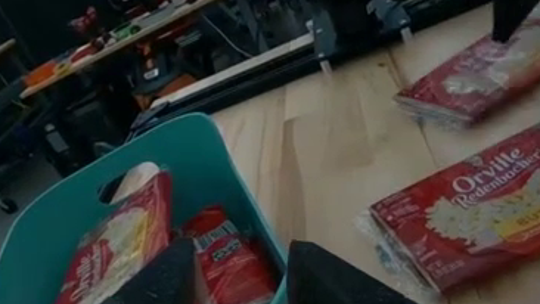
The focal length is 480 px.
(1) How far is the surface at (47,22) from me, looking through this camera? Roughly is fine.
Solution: Somewhere near 373 cm.
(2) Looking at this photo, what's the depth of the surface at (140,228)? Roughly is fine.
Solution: Estimated at 34 cm.
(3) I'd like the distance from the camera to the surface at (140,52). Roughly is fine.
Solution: 307 cm, roughly.
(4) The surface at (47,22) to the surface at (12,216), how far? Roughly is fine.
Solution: Straight line: 160 cm.
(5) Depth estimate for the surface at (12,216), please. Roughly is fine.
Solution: Maybe 319 cm.
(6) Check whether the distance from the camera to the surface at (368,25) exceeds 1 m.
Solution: No
